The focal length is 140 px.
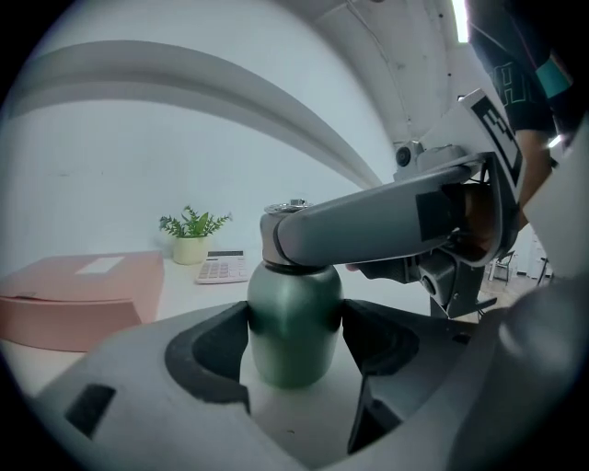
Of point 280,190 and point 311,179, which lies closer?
point 280,190

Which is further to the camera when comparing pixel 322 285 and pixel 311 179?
pixel 311 179

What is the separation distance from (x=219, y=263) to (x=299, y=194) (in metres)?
0.604

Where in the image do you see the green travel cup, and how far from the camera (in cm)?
(294, 314), 6.5 cm

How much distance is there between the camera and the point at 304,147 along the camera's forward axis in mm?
786

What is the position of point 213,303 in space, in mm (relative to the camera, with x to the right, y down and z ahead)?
(-128, 110, 189)

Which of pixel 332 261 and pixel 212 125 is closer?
pixel 332 261

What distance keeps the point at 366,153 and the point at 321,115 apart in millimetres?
738

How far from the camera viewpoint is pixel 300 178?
0.786 m

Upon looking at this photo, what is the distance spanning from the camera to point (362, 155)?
1.048m

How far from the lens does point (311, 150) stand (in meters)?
0.832

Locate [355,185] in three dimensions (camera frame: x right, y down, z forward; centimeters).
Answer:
(64.7, -51.0, 133.9)

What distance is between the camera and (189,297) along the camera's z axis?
0.190 meters

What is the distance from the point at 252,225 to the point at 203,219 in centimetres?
22.8

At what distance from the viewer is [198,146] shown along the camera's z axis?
40.9cm

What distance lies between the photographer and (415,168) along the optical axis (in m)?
0.082

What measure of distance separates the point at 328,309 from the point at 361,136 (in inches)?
57.82

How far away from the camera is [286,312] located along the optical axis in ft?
0.213
